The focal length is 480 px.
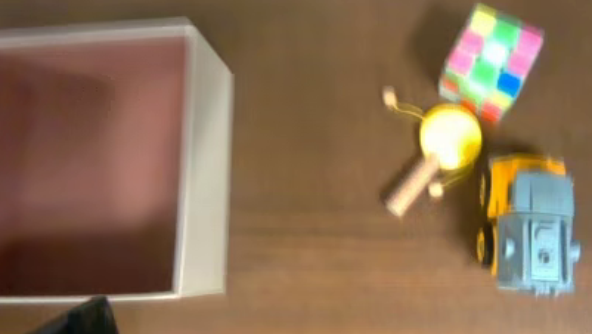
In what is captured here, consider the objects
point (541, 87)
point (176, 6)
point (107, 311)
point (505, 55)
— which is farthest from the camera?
point (176, 6)

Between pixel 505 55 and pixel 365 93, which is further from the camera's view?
pixel 365 93

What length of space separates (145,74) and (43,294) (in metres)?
0.21

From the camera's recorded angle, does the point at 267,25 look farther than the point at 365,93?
Yes

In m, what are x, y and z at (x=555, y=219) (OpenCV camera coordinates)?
(0.172, 0.035, 0.301)

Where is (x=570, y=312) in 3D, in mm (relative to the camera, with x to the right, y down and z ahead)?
(209, 111, 348)

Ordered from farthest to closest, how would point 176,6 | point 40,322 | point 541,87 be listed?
point 176,6
point 40,322
point 541,87

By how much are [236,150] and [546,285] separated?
267 millimetres

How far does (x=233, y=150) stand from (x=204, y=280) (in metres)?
0.12

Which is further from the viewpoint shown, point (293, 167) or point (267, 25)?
point (267, 25)

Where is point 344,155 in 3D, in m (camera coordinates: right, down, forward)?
(0.042, -0.010, 0.408)

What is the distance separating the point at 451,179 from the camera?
0.39 meters

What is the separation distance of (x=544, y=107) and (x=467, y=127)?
0.07 meters

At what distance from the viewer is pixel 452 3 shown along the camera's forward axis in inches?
16.57

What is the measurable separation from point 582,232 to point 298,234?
22.7 cm

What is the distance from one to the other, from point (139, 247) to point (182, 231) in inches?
4.72

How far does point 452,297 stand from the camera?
1.205 ft

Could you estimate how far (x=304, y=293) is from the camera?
39.0 cm

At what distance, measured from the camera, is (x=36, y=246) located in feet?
1.45

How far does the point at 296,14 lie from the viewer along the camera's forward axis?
44.7cm

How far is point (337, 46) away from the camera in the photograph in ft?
1.42

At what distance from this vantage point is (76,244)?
435mm

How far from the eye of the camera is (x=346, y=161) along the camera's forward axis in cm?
40.7
